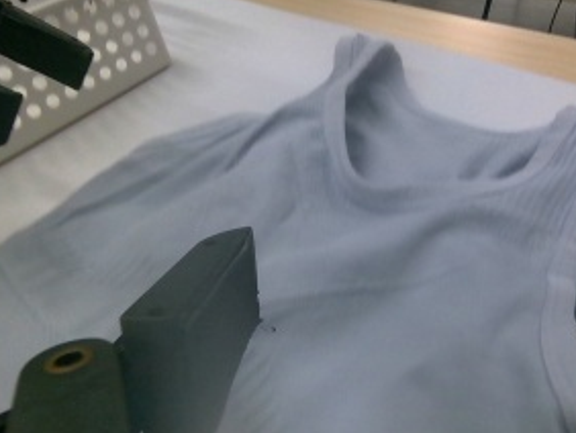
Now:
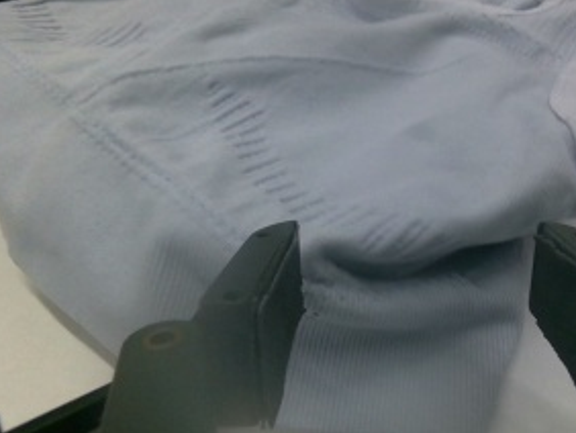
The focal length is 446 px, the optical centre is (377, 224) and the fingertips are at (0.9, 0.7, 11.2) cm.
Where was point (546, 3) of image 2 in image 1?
[532, 164]
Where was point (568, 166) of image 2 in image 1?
out of view
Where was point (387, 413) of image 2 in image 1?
out of view
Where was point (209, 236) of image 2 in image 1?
out of view
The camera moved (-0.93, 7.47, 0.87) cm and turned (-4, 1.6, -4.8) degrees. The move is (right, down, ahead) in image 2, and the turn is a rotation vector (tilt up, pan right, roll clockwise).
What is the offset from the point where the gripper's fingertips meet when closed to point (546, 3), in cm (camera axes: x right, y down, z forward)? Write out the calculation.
Match in image 1: (532, 164)
Lens distortion: small
With the camera's turn undone = (532, 164) rotated by (4, -1.6, 4.8) degrees = (526, 145)
Disparity in y = 145 − 3 = 142 px
Pixels from centre = 145 − 224 = -79 px
Depth = (focal length × move down − pixels from centre × move ahead) / disparity = (446 × 7.47 − (-79) × 0.87) / 142 = (3331.62 − (-68.73)) / 142 = 3400.35 / 142 = 23.9 cm
Right of the camera ≈ 9.2 cm
Down from the camera ≈ -12.0 cm
From the fingertips = (right, down, depth) − fingertips = (9.2, -12.0, 23.9) − (0.9, 0.7, 11.2) = (8.3, -12.7, 12.7) cm
Between the fingers? no
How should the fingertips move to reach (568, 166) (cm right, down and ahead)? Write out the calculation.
Match in image 1: out of view, so can't triangulate
Estimated depth ≈ 10.6 cm
Right of the camera = (x − centre x) × depth / focal length = (568 − 377) × 10.6 / 446 = 4.5 cm
Down from the camera = (y − centre y) × depth / focal length = (166 − 224) × 10.6 / 446 = -1.4 cm
From the fingertips = (right, down, depth) − fingertips = (4.5, -1.4, 10.6) − (0.9, 0.7, 11.2) = (3.6, -2.1, -0.6) cm
Between the fingers? no
